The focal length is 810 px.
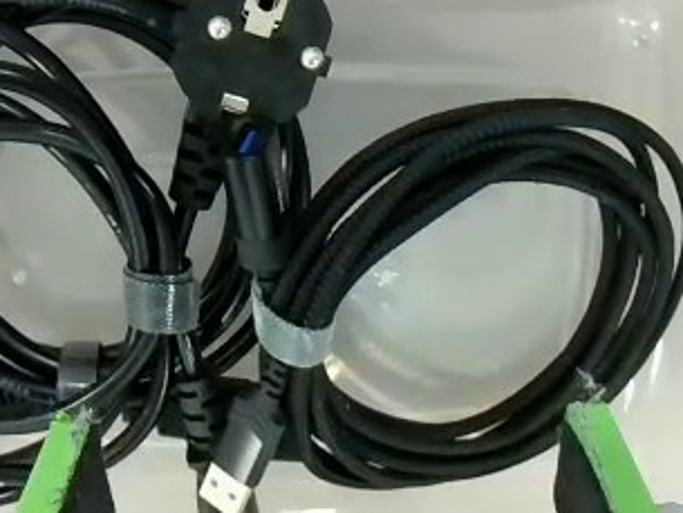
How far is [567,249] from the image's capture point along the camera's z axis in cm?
24.4

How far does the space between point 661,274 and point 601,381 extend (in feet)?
0.123

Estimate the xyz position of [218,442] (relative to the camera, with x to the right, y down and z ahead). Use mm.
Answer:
(-32, 48, 204)

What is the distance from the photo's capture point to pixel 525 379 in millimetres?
259

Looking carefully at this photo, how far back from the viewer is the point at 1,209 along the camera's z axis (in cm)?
23.1

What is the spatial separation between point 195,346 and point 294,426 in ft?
0.107

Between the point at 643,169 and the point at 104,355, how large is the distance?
15.7cm

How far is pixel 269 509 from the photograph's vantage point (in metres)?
0.286

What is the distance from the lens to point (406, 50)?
0.724ft

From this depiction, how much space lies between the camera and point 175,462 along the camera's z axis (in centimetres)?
27.4

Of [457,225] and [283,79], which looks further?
[457,225]

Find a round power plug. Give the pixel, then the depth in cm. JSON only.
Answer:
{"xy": [254, 45], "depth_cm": 16.7}

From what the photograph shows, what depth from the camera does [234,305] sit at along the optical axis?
0.217 m

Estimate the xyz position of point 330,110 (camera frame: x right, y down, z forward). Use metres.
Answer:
(-0.003, -0.041, 0.227)

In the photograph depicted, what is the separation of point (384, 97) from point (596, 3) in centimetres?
6.6

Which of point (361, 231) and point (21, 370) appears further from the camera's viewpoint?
point (21, 370)

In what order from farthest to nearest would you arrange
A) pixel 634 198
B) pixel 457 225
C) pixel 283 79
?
pixel 457 225
pixel 634 198
pixel 283 79

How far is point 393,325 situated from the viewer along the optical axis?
253mm
